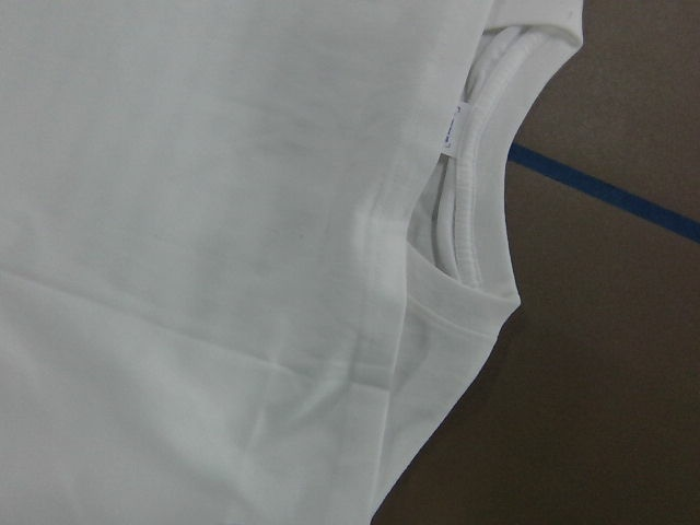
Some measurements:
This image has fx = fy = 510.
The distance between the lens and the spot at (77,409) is 25.6 centimetres.
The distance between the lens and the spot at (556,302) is 25.9 centimetres.
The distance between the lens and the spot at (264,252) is 26.3 centimetres.
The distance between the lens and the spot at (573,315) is 25.9 centimetres.
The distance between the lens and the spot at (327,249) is 26.3 centimetres.
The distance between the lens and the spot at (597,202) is 26.5 centimetres.
